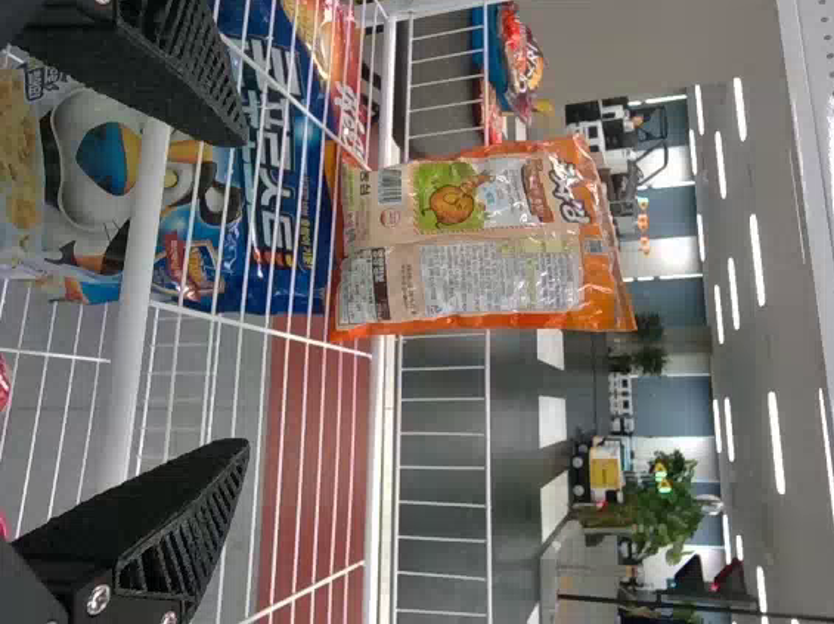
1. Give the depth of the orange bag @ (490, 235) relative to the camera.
The orange bag @ (490, 235) sits about 42.3 centimetres away.
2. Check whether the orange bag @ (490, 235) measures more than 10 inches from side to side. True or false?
false
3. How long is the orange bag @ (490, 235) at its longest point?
Estimated 20.4 centimetres.
